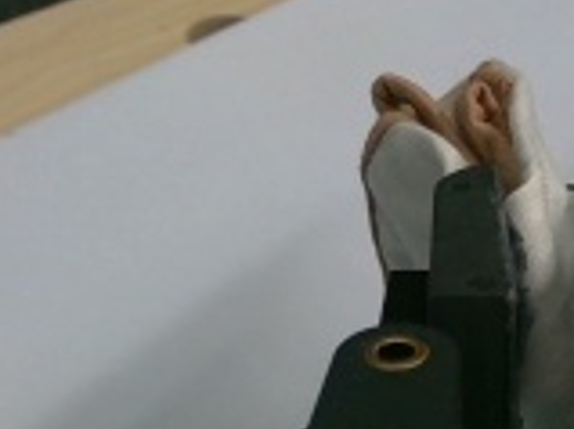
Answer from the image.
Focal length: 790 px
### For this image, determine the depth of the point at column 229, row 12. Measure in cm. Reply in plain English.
The camera is 50.7cm from the point at column 229, row 12.

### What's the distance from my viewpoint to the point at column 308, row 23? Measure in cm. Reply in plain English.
Somewhere near 46.9cm.

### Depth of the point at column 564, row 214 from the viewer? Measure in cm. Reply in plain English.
Roughly 9.2cm from the viewpoint.

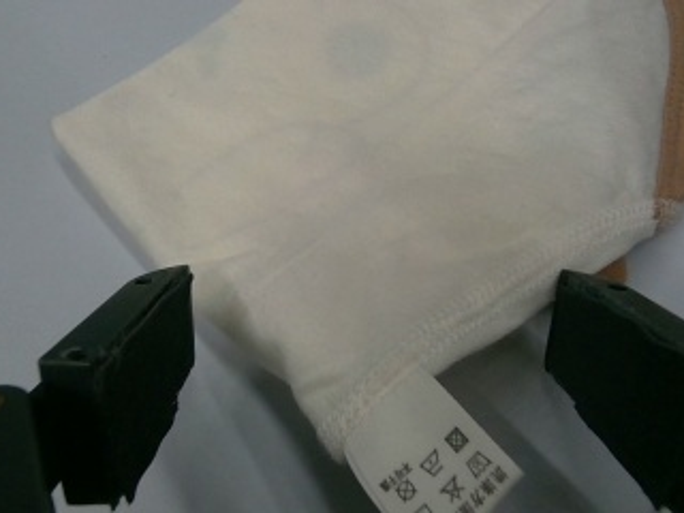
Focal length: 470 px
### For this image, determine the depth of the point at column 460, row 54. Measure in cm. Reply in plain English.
The camera is 14.2cm from the point at column 460, row 54.

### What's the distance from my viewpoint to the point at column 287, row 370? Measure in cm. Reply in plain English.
Somewhere near 7.8cm.

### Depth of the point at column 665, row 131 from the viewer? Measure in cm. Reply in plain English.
Roughly 11.5cm from the viewpoint.

